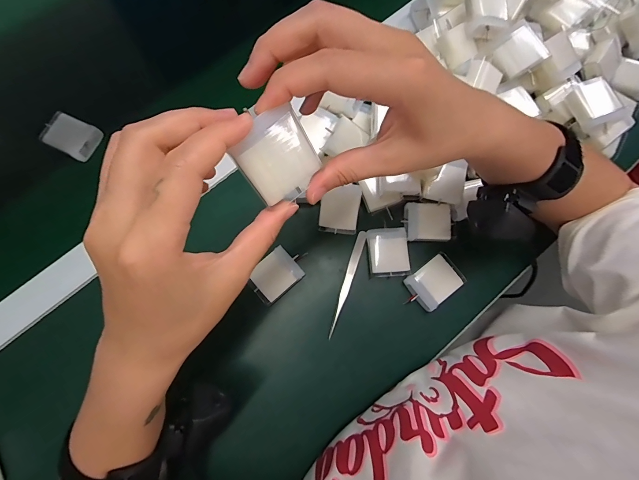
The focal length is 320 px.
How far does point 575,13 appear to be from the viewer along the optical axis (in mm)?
356

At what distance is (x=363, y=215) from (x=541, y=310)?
7.58 inches

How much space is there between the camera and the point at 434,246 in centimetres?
34.3

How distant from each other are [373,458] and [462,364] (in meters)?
0.11

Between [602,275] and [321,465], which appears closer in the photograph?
[602,275]

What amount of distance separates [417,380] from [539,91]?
0.36 metres

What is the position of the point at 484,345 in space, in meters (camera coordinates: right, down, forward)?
(0.158, 0.100, 0.307)

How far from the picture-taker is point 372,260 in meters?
0.34

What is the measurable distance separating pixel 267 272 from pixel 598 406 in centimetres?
26.9

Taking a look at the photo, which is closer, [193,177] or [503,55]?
[193,177]

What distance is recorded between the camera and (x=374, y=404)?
298 millimetres

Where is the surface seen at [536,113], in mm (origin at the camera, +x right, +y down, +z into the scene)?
(242, -141, 358)

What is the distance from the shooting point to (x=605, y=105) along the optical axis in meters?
0.35

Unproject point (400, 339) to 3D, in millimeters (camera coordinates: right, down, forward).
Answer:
(85, 105, 339)

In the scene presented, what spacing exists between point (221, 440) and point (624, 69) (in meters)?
0.61

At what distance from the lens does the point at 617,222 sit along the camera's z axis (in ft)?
0.84

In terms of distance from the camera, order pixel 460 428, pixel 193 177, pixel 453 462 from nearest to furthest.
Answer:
pixel 193 177 → pixel 453 462 → pixel 460 428

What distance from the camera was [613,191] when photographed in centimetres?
27.2

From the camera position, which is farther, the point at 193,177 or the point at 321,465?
the point at 321,465

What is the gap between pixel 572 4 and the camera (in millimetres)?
362

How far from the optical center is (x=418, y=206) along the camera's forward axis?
0.35 meters

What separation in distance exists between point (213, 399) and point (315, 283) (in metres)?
0.15

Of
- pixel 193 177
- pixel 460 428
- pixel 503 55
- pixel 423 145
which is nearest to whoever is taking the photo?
pixel 193 177
